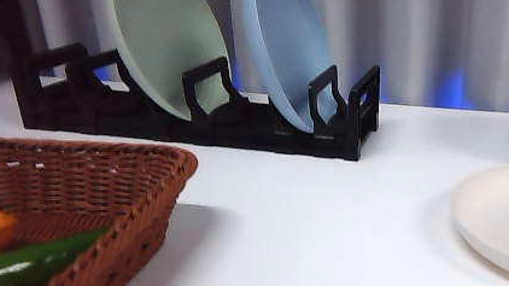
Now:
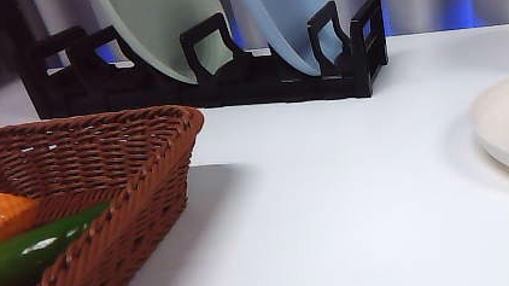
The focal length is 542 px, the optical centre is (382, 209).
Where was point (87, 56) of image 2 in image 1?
[85, 76]
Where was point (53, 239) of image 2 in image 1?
[28, 264]
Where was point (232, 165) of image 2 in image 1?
[213, 208]
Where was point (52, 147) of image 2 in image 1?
[39, 166]
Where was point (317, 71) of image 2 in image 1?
[310, 129]
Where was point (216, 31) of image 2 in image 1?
[217, 74]
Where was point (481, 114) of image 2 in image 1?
[461, 198]
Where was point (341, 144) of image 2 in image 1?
[324, 204]
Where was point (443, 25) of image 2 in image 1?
[433, 102]
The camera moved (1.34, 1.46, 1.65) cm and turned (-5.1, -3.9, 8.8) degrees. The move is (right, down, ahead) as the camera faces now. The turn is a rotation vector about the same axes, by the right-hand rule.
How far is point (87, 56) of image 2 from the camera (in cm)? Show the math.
Same point in image 1: (85, 76)
Lens distortion: small
Without the rotation = (85, 76) rotated by (5.1, 3.9, -8.8) degrees = (105, 74)
Parallax in x = 105 − 87 = 18 px
Pixels from centre = 105 − 382 = -277 px
Depth = (focal length × move right − pixels from centre × move ahead) ÷ parallax = (542 × 1.34 − (-277) × 1.65) ÷ 18 = (726.28 − (-457.05)) ÷ 18 = 1183.33 ÷ 18 = 65.7 cm
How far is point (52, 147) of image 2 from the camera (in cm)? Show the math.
Same point in image 1: (39, 166)
Lens distortion: small
Without the rotation = (39, 166) rotated by (5.1, 3.9, -8.8) degrees = (80, 169)
Parallax in x = 80 − 52 = 28 px
Pixels from centre = 80 − 382 = -302 px
Depth = (focal length × move right − pixels from centre × move ahead) ÷ parallax = (542 × 1.34 − (-302) × 1.65) ÷ 28 = (726.28 − (-498.3)) ÷ 28 = 1224.58 ÷ 28 = 43.7 cm
